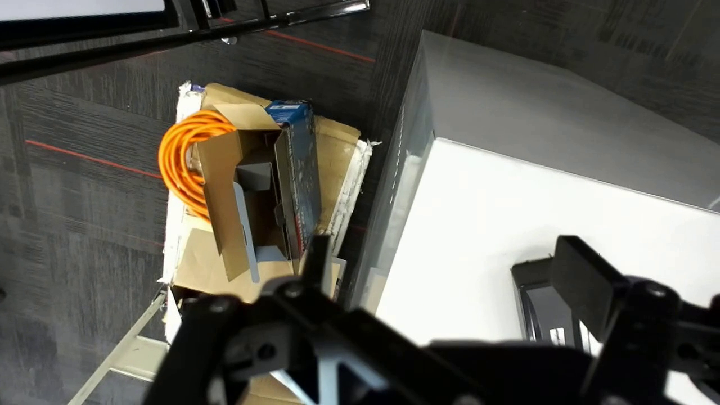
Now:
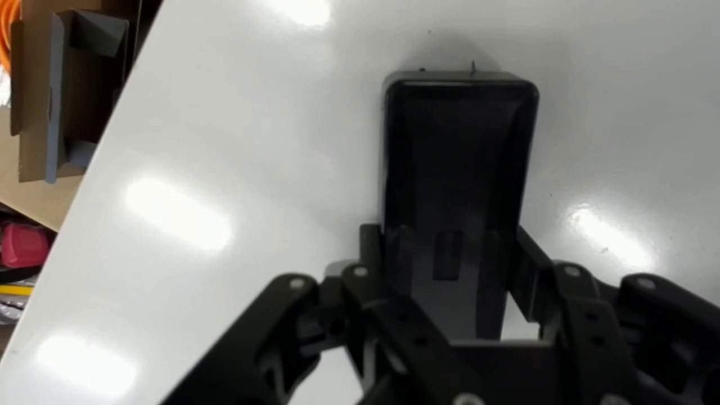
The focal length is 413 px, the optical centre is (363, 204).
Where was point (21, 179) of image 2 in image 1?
[229, 279]
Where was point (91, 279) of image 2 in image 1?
hidden
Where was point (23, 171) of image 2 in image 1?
[229, 274]
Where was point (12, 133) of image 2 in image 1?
[219, 253]
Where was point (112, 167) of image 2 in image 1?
hidden
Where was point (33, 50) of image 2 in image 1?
[219, 200]
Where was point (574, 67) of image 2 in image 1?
hidden
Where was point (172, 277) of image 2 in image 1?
hidden
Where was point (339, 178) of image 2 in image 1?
[479, 313]
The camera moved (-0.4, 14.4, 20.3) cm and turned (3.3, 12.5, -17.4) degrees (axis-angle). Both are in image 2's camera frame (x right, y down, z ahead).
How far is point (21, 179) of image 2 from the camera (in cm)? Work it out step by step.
In image 1: (229, 279)
Lens distortion: small
With the camera's turn undone = (229, 279) rotated by (-3.3, -12.5, 17.4) degrees = (96, 249)
Disparity in x = 96 - 21 = 75 px
Pixels from centre = 96 - 363 = -267 px
Depth = (focal length × move right - pixels from centre × move ahead) / disparity = (413 × (-0.4) - (-267) × 20.3) / 75 = (-165.2 - (-5420.1)) / 75 = 5254.9 / 75 = 70.1 cm
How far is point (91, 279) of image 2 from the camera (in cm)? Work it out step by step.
In image 1: hidden, so can't triangulate
Depth by eye ≈ 19.4 cm
